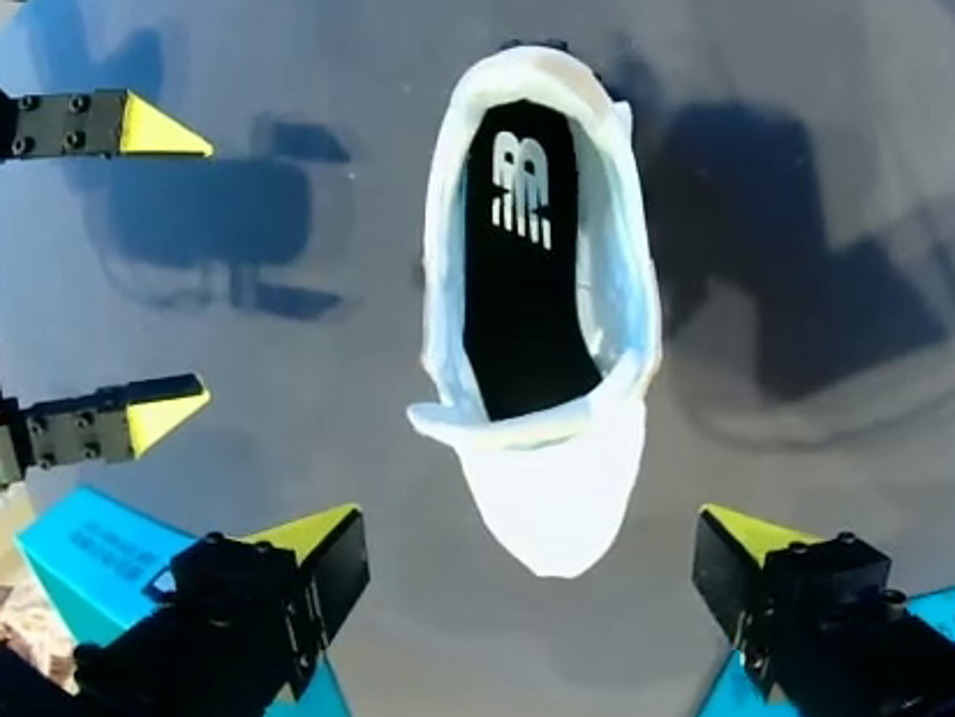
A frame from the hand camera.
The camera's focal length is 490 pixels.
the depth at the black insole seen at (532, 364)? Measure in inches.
9.9 in
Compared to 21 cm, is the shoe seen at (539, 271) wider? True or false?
false
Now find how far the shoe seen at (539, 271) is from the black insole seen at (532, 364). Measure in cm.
4.8 cm
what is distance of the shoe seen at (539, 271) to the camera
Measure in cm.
24.1 cm
